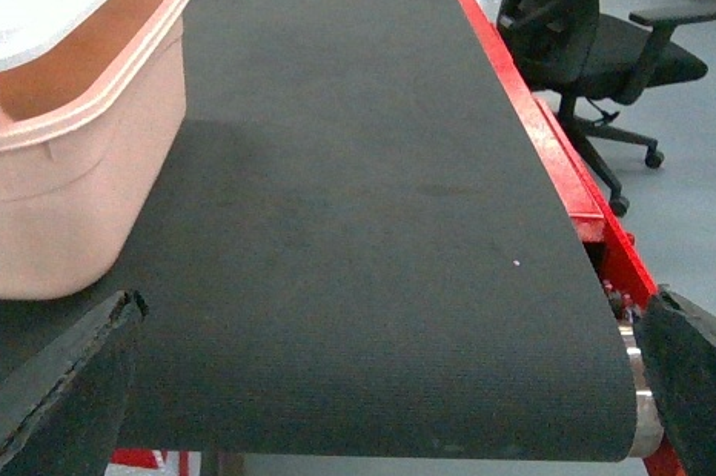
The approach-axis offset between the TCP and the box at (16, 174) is 199 mm.
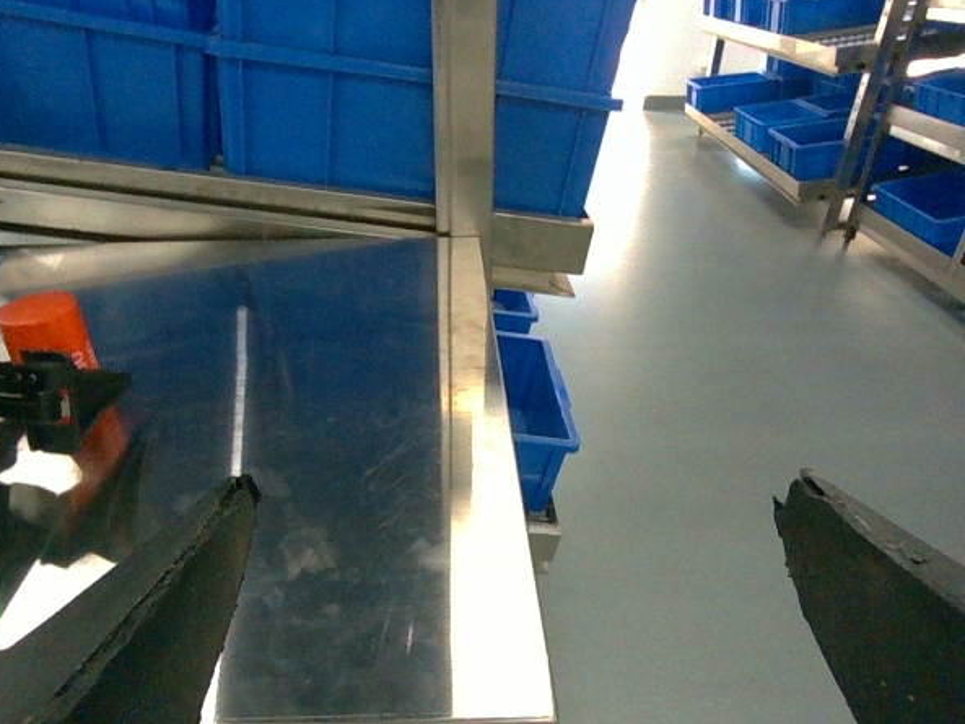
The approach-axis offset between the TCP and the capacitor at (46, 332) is 282 mm.
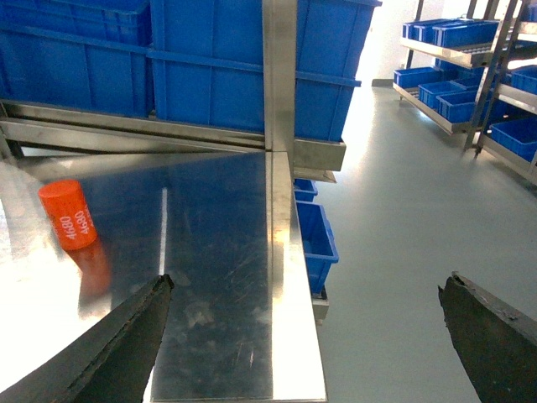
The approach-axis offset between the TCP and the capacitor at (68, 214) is 286 mm.
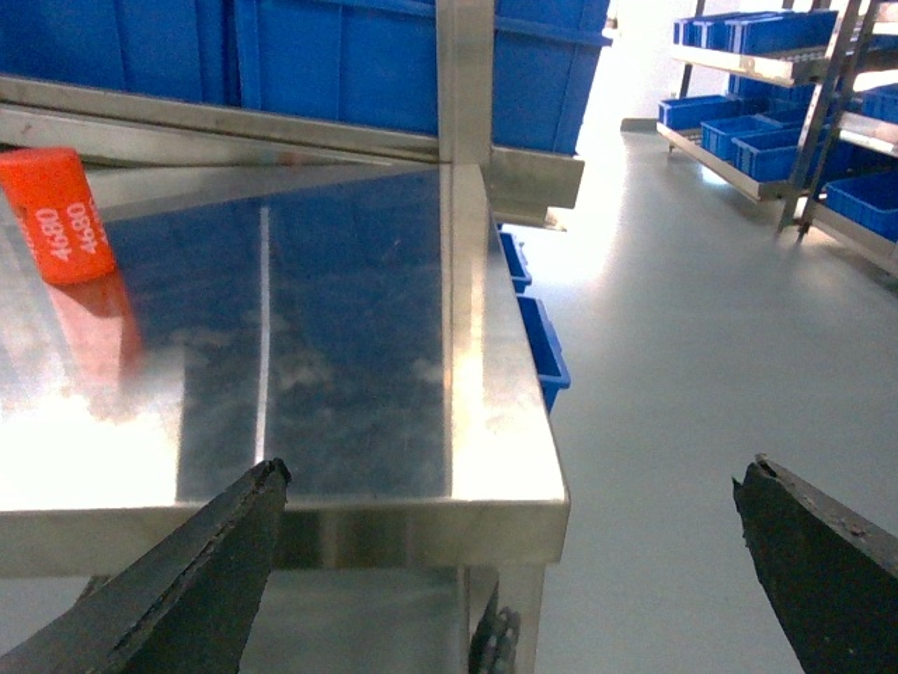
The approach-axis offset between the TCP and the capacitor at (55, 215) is 286 mm.
